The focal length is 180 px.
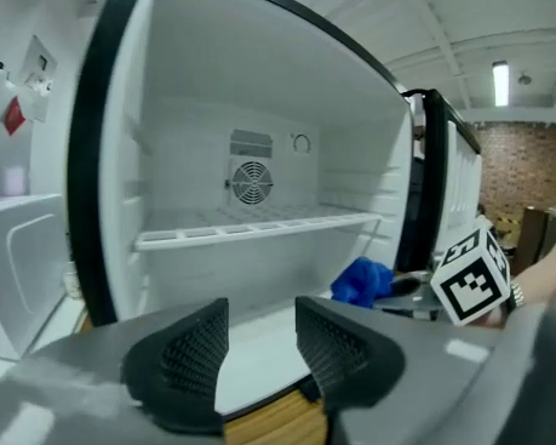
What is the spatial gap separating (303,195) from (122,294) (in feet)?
1.247

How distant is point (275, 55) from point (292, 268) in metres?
0.424

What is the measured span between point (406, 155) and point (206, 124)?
0.343 meters

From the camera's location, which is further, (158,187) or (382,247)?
(382,247)

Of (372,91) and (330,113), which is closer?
(372,91)

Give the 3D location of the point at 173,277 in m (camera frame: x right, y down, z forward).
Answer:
(-0.186, 0.102, 0.296)

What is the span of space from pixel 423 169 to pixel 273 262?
0.348m

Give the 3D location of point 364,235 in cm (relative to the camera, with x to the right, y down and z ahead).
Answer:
(16.9, 2.7, 34.8)

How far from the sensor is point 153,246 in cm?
12.2

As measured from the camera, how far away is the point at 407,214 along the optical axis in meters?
0.285

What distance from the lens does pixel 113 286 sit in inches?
3.19

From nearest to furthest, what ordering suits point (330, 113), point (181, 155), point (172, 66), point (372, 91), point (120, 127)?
1. point (120, 127)
2. point (172, 66)
3. point (372, 91)
4. point (181, 155)
5. point (330, 113)

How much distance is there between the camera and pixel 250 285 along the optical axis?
1.308ft

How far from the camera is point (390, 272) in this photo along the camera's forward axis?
25.1 centimetres

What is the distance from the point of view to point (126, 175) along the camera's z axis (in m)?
0.094

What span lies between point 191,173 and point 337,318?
0.287m

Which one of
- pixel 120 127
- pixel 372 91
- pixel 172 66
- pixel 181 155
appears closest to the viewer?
pixel 120 127

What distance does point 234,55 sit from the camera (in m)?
0.145

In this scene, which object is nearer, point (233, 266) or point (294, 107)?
point (294, 107)

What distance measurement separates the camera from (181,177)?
26.6 cm

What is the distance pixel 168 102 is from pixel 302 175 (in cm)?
30.1

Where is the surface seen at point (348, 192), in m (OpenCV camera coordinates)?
(0.146, -0.061, 0.368)

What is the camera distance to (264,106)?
0.955ft
